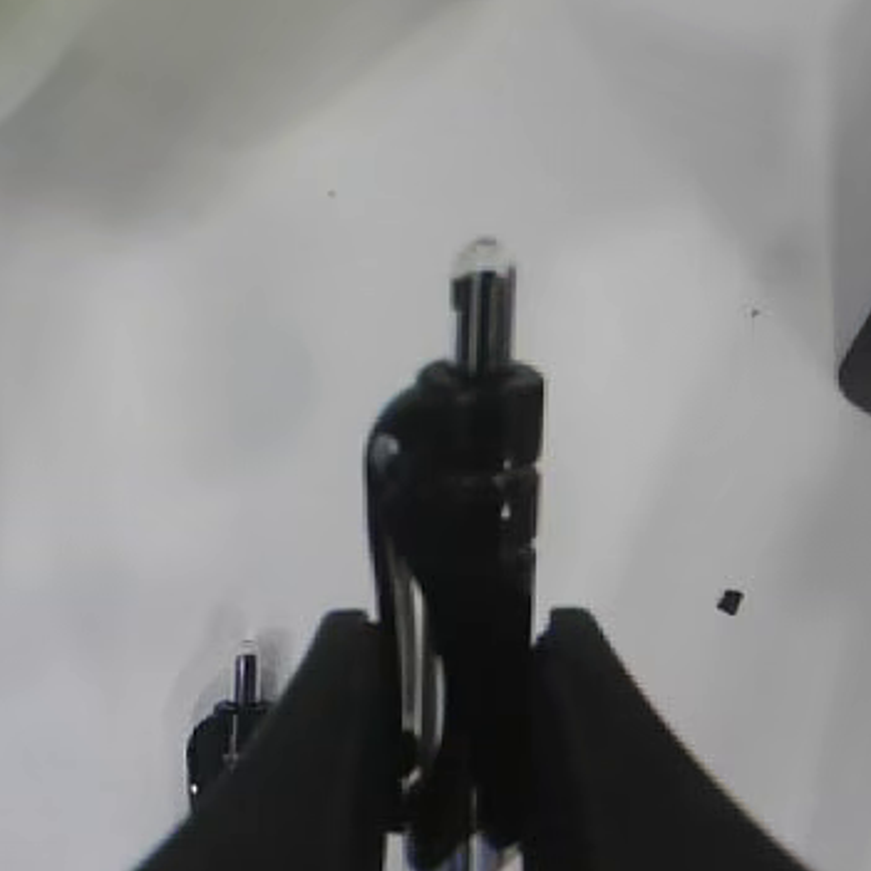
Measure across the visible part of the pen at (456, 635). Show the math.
True size ≈ 1.3 cm
Edge pixels: (380, 632), (532, 638)
Size in the image = √((532 − 380)² + (638 − 632)²) = 152 px
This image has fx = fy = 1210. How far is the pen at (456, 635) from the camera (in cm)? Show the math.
Depth = focal length × true size ÷ size in the image = 1210 × 1.3 ÷ 152 = 10.3 cm
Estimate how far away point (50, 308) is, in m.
0.24
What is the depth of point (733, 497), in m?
0.24
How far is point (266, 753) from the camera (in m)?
0.09
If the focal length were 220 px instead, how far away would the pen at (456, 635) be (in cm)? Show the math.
Depth = focal length × true size ÷ size in the image = 220 × 1.3 ÷ 152 = 1.9 cm
